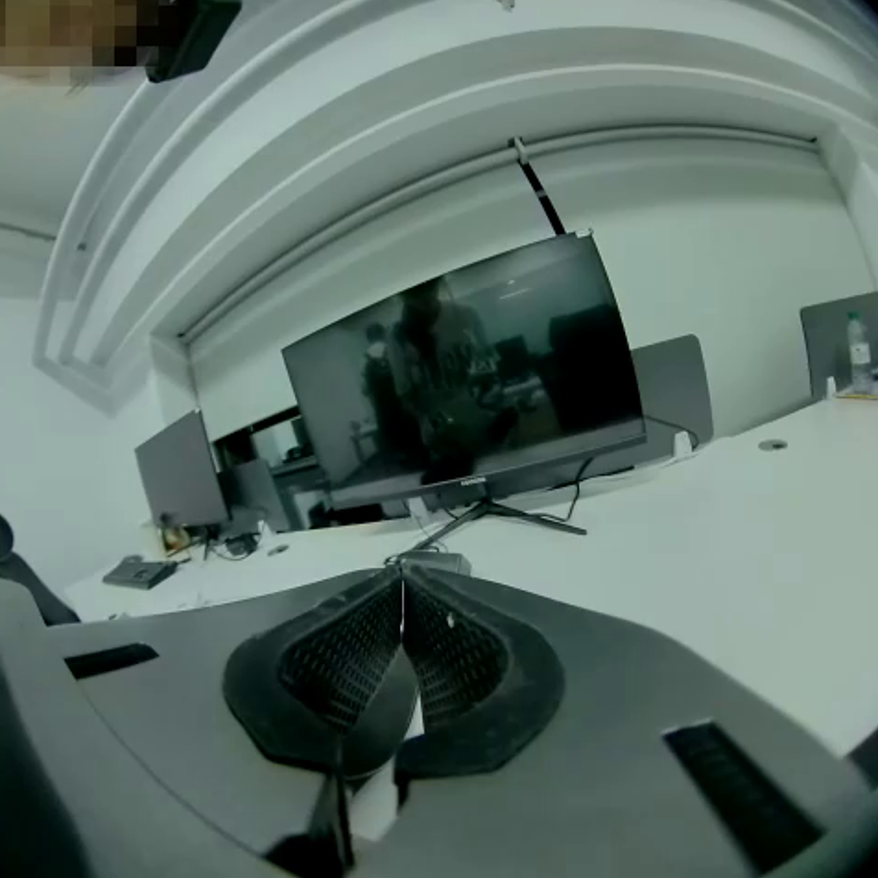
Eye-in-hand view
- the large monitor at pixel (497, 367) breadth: 363 millimeters
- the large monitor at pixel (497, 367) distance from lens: 418 millimeters
